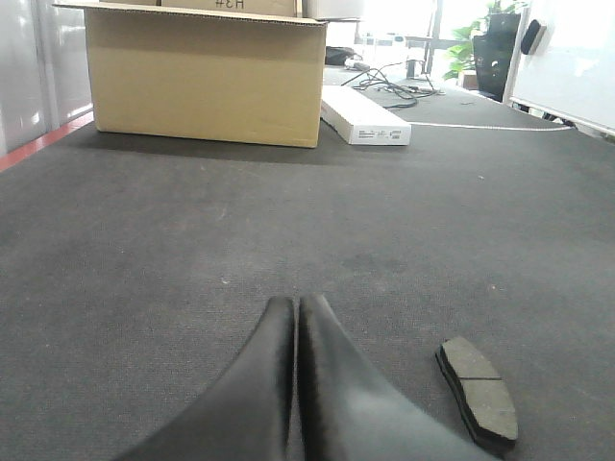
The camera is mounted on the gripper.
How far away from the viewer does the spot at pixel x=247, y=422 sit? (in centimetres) 6.9 centimetres from the camera.
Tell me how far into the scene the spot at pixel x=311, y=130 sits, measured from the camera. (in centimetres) Its depth is about 97.7 centimetres.
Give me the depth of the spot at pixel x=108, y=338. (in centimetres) Roughly 39.1 centimetres from the viewpoint.
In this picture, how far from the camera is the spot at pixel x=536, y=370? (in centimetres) Around 38.7 centimetres.
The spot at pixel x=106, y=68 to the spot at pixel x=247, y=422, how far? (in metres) 0.981 metres
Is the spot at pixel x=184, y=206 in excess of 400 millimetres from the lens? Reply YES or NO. YES.
